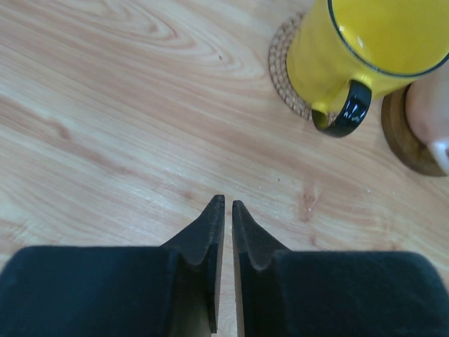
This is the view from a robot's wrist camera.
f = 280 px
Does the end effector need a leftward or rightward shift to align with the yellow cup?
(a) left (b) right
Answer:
(b)
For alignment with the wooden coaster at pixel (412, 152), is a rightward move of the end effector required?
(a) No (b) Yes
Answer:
(b)
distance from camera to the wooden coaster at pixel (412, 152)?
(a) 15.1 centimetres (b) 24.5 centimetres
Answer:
(b)
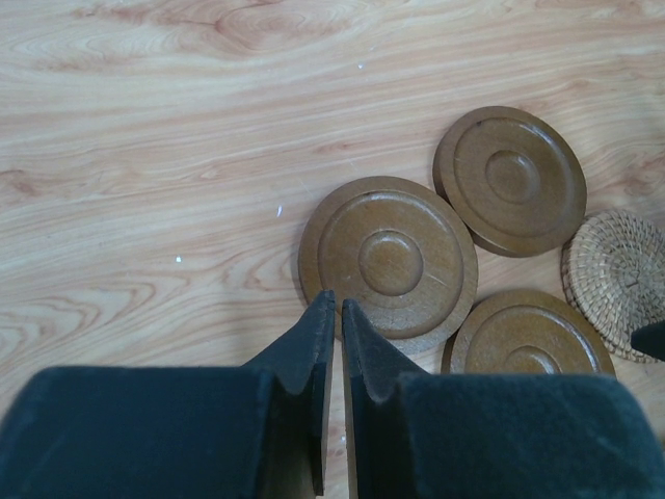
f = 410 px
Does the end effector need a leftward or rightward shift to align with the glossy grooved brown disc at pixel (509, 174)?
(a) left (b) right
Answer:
(b)
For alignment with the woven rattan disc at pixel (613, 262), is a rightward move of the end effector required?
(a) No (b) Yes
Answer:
(b)
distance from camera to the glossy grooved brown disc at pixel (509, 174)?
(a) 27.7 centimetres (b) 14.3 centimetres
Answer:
(a)
